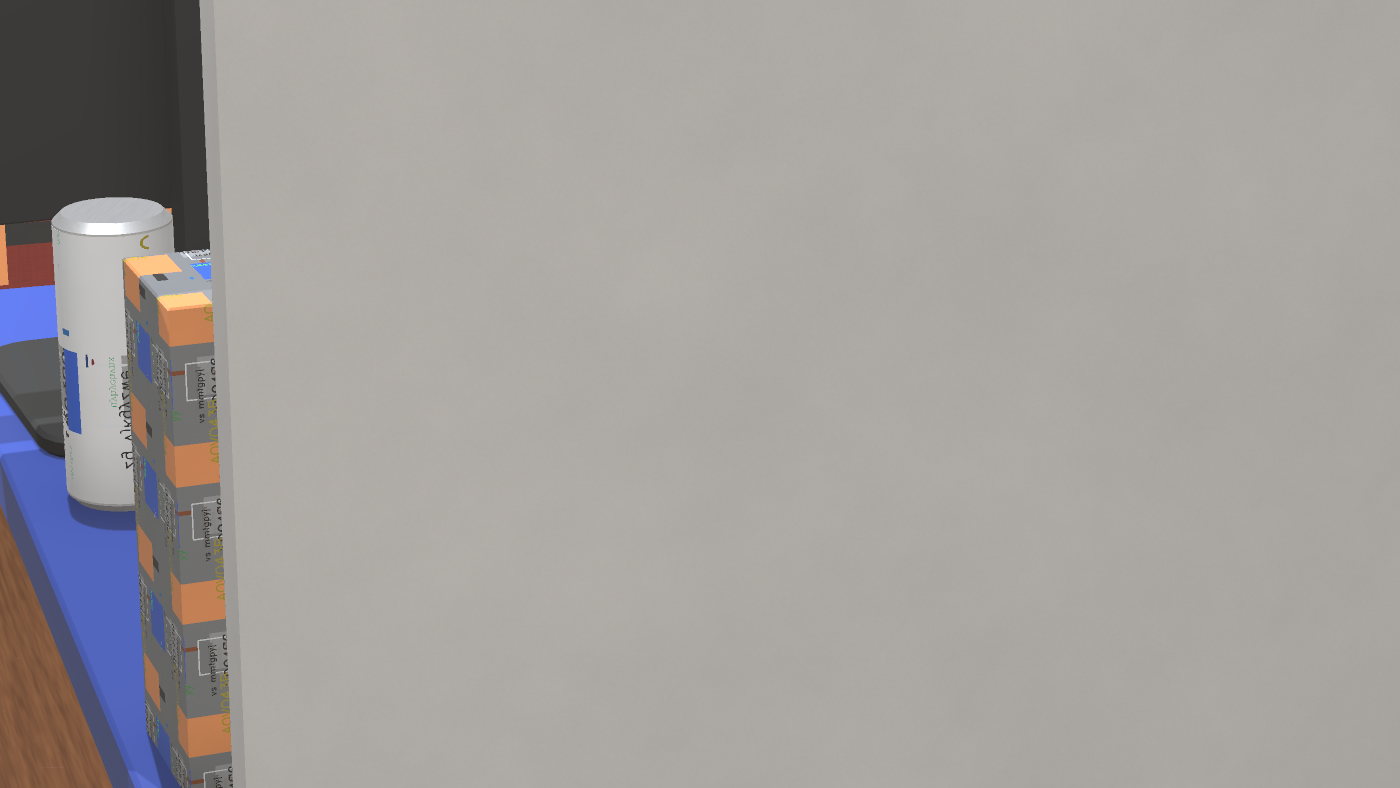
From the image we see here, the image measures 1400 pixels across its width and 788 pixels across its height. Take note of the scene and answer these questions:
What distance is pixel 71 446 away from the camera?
1.438 metres

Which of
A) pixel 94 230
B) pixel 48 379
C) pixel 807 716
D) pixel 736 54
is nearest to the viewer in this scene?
pixel 736 54

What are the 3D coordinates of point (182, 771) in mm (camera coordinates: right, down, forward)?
(-188, 137, 1162)

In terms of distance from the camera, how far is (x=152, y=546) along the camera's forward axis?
1.165 metres

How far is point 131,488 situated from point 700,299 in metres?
0.611

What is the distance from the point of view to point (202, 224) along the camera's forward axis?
5.088 ft

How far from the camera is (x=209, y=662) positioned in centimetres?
114.1

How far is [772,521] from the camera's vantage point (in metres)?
0.912

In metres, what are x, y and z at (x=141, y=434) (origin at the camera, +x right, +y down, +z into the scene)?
(-0.202, 0.015, 1.161)

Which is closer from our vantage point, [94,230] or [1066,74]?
[1066,74]

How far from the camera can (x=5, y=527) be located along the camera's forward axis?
3.387 meters

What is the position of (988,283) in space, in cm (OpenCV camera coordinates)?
(8.2, -3.1, 91.2)

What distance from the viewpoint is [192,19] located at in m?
1.519

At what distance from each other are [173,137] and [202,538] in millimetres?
463

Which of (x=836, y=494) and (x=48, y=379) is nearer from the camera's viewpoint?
(x=836, y=494)

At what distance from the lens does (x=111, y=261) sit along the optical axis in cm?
140.1

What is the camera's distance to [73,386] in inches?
56.13

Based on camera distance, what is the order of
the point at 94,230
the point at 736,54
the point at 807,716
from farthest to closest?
1. the point at 94,230
2. the point at 807,716
3. the point at 736,54

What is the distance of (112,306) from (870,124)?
1.990 ft

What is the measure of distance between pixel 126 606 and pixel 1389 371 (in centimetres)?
58.7

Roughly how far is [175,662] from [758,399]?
1.111ft

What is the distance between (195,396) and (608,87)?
306 millimetres
